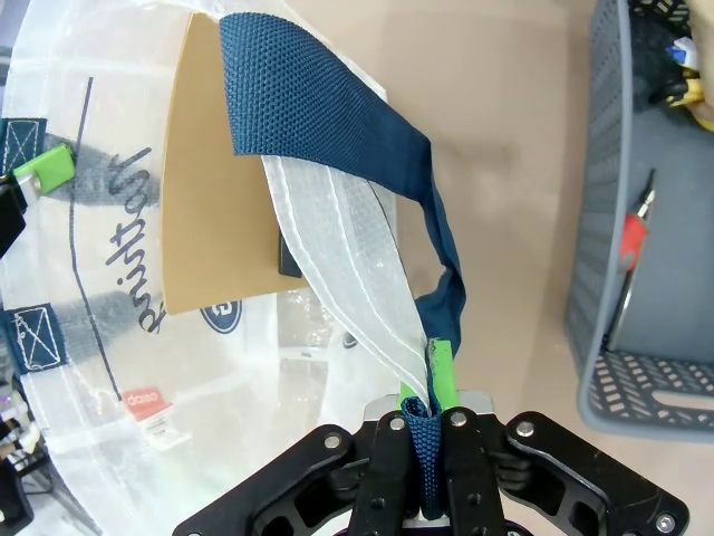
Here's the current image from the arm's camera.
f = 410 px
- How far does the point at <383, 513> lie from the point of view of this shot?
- 7.4cm
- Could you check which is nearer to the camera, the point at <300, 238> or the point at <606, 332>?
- the point at <300, 238>
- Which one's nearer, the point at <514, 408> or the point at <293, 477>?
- the point at <293, 477>
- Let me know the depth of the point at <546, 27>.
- 27.0cm
